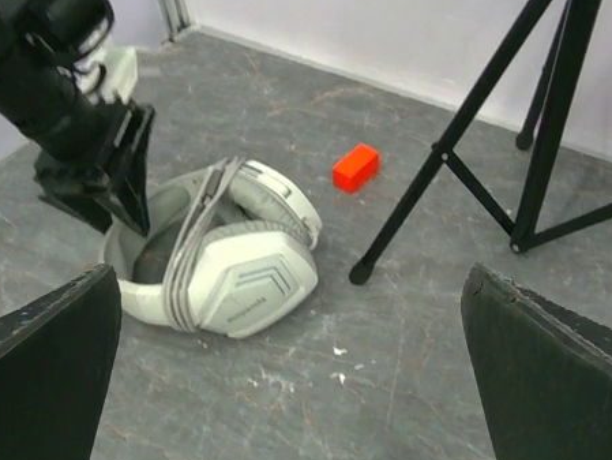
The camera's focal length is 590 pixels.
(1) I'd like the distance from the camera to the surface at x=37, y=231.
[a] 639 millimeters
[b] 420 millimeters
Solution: [a] 639 millimeters
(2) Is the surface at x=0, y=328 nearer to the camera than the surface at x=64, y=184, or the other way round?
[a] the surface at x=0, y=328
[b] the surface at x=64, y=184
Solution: [a] the surface at x=0, y=328
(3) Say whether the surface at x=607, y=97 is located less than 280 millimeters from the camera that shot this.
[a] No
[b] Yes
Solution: [a] No
